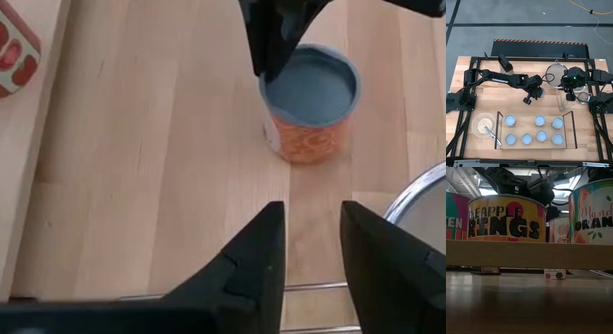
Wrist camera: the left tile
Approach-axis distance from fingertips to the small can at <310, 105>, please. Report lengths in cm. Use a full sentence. The fingertips would come level with the small can at <310, 105> after a forward move of 15.2 cm.
